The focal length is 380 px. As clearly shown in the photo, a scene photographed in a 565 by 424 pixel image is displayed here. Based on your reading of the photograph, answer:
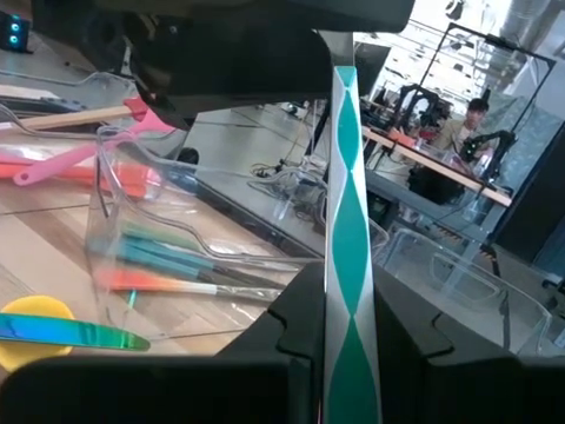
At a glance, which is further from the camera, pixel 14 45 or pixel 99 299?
pixel 14 45

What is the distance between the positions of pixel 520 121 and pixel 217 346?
4564 mm

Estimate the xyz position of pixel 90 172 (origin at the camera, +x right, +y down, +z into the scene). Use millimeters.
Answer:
(-216, -44, 446)

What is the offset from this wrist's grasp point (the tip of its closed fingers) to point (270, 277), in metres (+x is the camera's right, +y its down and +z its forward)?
(-0.031, 0.055, 0.325)

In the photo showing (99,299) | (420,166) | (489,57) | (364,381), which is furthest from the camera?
(489,57)

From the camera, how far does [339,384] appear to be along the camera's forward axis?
7.0cm

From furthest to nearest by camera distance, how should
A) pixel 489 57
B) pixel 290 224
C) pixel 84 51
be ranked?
pixel 489 57, pixel 290 224, pixel 84 51

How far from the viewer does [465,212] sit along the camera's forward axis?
327.2 centimetres

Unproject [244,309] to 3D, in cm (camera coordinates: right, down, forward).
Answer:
(-3.5, 9.1, 36.3)

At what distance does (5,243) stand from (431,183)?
3.404 meters

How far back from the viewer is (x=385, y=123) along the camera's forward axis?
350.7 cm

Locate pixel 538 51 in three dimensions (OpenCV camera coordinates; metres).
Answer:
(2.646, -1.660, 3.784)

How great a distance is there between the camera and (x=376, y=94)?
3768mm

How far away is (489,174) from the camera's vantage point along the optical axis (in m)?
3.061

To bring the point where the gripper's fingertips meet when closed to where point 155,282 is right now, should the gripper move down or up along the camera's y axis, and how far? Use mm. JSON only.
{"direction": "down", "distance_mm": 43}

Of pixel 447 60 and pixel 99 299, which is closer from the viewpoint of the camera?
pixel 99 299

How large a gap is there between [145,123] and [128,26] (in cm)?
32.3

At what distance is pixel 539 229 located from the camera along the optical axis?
156.73 inches

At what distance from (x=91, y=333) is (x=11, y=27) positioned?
5.013 m

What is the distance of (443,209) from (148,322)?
3.302m

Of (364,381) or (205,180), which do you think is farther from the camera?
(205,180)

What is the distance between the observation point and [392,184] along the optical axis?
130.93 inches

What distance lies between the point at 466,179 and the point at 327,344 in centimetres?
310.8

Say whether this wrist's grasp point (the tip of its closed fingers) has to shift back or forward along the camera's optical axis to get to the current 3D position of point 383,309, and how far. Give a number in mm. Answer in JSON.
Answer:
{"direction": "back", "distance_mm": 31}

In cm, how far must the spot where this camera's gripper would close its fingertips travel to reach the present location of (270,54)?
8.5

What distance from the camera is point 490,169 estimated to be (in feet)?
10.168

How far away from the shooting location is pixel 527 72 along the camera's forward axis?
3.602 m
